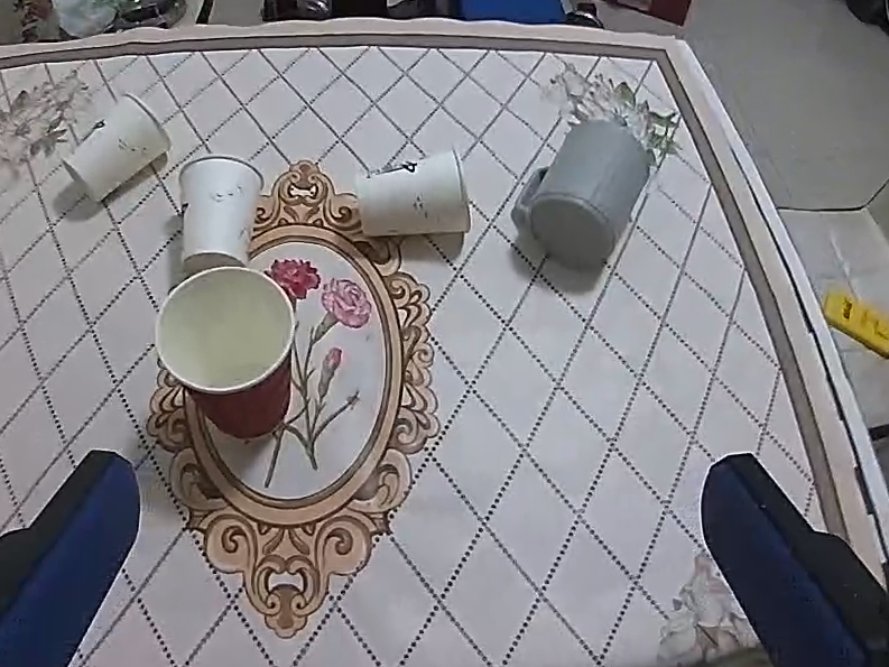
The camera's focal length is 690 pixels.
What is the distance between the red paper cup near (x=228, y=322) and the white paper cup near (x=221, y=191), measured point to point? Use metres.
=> 0.152 m or so.
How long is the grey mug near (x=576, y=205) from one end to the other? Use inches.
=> My estimate is 5.0 in.
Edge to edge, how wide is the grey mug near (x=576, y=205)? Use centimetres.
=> Looks like 8.1 cm.
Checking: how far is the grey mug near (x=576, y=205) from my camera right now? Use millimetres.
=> That's 534 mm.
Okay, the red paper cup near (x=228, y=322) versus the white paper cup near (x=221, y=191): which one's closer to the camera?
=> The red paper cup, by the look of it.
